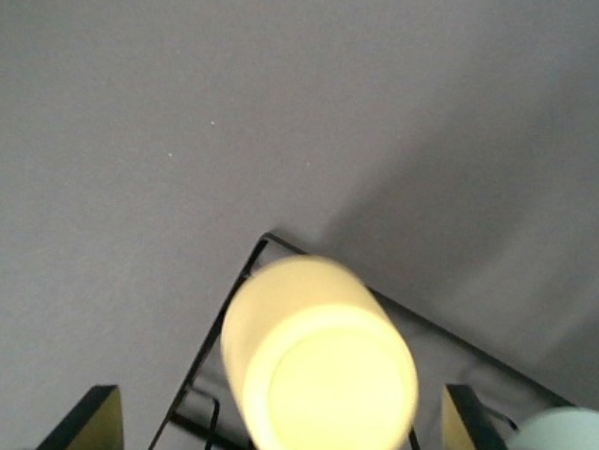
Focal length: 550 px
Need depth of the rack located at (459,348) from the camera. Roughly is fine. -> 0.33 m
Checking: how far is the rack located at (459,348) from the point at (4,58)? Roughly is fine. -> 0.32 m
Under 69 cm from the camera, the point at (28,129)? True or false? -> true
